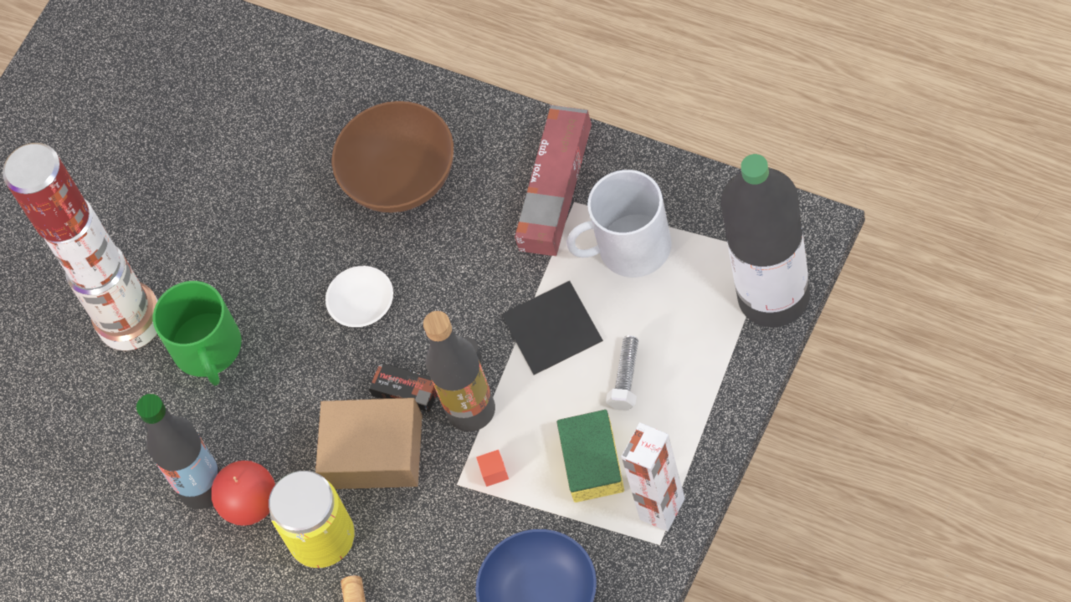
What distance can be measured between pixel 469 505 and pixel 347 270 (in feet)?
1.161

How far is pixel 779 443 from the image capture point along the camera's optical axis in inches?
153.27

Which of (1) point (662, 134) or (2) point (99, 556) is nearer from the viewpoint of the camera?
(2) point (99, 556)

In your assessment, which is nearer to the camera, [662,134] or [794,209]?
[794,209]

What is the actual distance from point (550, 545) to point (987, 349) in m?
1.100

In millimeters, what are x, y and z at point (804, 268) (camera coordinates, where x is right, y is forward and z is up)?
(316, 3094, 38)

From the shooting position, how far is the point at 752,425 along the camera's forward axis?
3.108 m

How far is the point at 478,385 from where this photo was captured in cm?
307.7

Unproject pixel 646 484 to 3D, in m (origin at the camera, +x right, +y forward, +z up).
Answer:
(0.124, 2.953, -0.206)

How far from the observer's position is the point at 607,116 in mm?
4199

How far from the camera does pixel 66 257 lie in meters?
3.087

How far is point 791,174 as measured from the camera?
4100mm

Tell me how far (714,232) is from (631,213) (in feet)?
0.348

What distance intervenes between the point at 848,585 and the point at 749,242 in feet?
3.108

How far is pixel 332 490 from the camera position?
304.1 cm

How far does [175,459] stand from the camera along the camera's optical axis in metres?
3.041

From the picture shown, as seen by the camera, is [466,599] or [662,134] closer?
[466,599]
